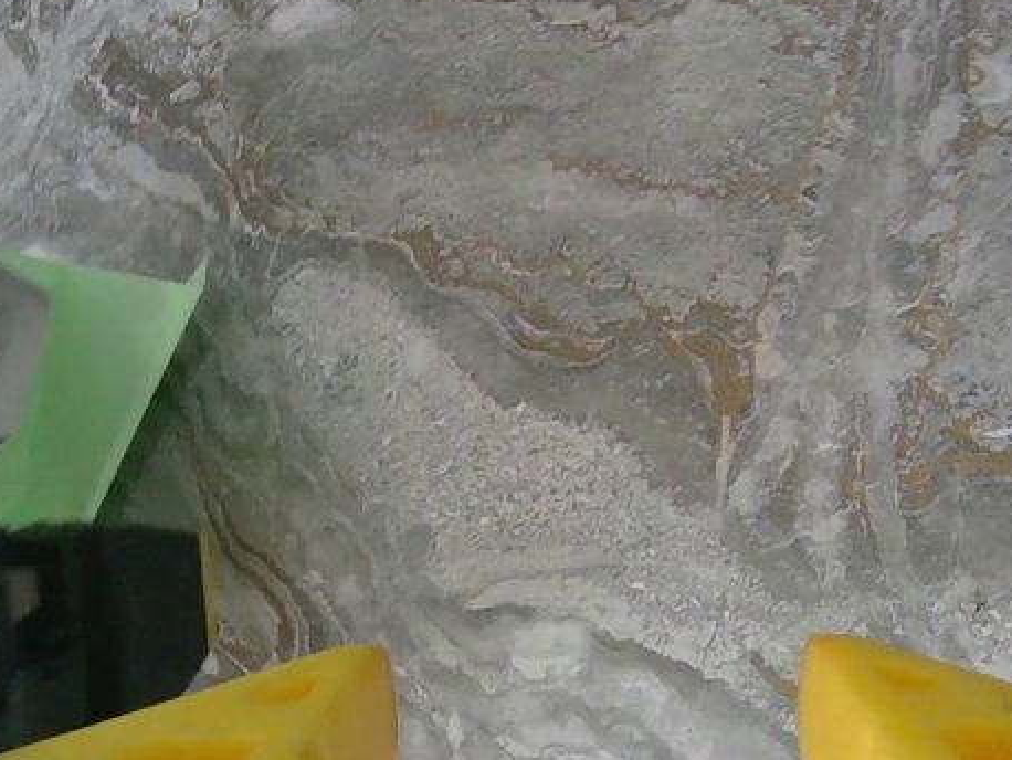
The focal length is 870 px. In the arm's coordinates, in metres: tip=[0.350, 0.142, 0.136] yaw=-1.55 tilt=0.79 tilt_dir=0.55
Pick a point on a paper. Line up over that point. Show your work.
Paper: pixel (67, 389)
Spot straight below the gripper: (835, 609)
Offset right in the picture ≈ -0.257 m
Offset up in the picture ≈ 0.073 m
Picture right, in the arm's axes = (cos(yaw), sin(yaw)) = (cos(-1.55), sin(-1.55)) = (0.021, -1.000)
Picture up, in the arm's axes = (-sin(yaw), cos(yaw)) = (1.000, 0.021)
Move = offset right × picture right + offset up × picture up = -0.257 × (0.021, -1.000) + 0.073 × (1.000, 0.021) = (0.068, 0.259) m
Goal = tip + move = (0.350, 0.142) + (0.068, 0.259) = (0.418, 0.401) m
Length of the move = √(0.068² + 0.259²) = 0.268 m
Lined up before the move (within 0.02 m)? 0.268 ≥ 0.02, so no
